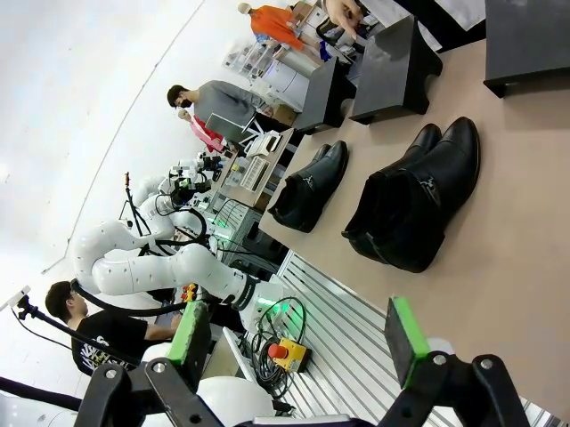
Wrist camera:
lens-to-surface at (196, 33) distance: 466 cm
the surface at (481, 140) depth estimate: 45 cm
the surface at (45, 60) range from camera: 391 cm
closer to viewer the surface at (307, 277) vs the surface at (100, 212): The surface at (307, 277)
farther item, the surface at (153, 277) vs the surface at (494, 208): The surface at (153, 277)
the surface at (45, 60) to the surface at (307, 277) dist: 584 cm
